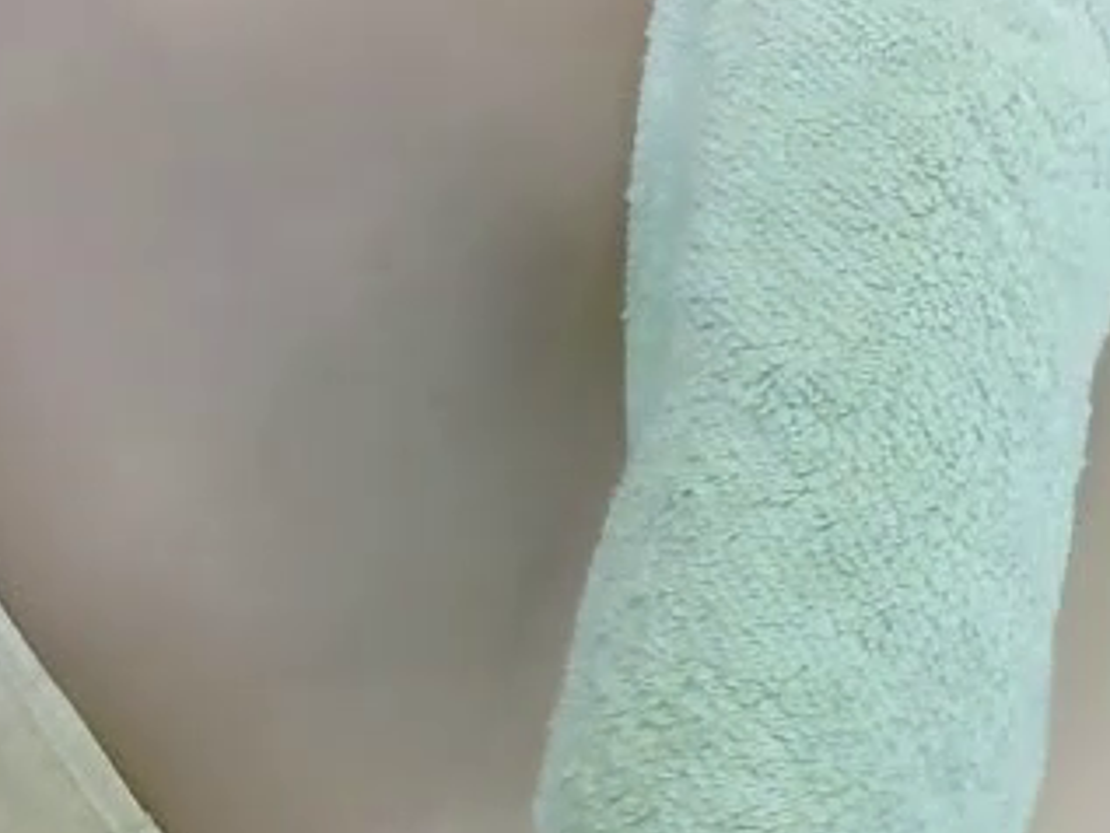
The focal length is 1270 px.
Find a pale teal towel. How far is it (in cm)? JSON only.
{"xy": [894, 82], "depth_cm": 16.8}
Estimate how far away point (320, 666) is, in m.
0.28
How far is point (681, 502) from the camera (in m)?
0.15
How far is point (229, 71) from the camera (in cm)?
22.2
